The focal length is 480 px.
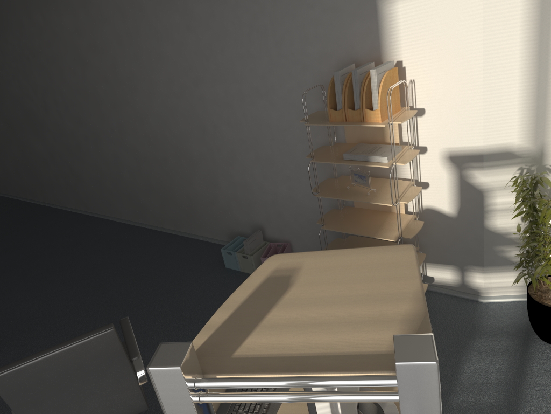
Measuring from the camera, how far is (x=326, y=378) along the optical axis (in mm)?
904

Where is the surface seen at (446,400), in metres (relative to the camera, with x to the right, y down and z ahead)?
(0.93, 1.05, 2.60)

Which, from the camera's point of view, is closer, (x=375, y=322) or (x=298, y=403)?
(x=375, y=322)

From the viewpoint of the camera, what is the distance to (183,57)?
3.96 metres

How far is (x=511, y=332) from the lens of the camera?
2.96 meters

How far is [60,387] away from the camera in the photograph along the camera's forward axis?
6.62ft

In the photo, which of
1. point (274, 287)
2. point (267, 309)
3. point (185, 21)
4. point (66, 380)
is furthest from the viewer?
point (185, 21)

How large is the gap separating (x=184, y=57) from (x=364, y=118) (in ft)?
6.10

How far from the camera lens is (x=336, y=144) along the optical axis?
3.32 m

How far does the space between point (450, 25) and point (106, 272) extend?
145 inches

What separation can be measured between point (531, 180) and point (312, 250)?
1882 millimetres

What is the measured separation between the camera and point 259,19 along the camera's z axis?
336cm

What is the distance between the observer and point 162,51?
4073mm

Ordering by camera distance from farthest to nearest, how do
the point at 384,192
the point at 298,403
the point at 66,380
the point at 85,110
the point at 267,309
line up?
the point at 85,110 → the point at 384,192 → the point at 66,380 → the point at 298,403 → the point at 267,309

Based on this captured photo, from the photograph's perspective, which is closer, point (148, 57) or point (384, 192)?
point (384, 192)

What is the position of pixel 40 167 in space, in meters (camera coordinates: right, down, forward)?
(-3.18, -0.53, 6.44)

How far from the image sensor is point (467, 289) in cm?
332

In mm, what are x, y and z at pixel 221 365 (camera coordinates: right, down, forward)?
(-116, 339, 1021)

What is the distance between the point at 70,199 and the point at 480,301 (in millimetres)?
5183

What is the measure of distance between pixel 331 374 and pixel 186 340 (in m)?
2.72

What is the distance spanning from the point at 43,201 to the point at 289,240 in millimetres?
4386

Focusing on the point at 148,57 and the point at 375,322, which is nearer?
the point at 375,322

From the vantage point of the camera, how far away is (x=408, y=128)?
10.0ft
